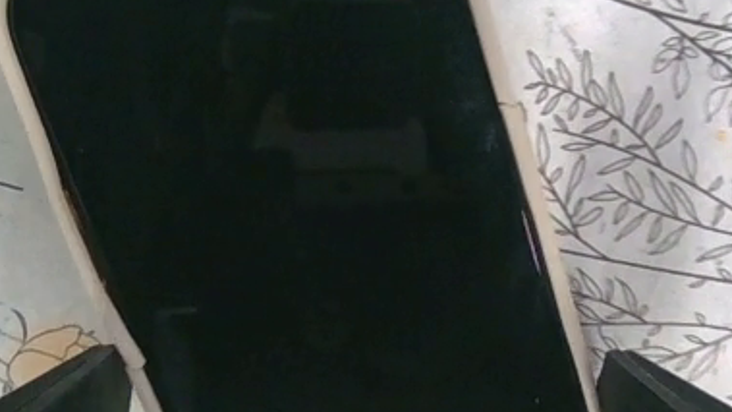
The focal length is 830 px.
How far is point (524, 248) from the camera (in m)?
0.141
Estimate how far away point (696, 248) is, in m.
0.153
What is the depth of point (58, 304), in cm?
15.2
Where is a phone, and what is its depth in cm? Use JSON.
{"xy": [240, 26], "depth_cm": 13.0}
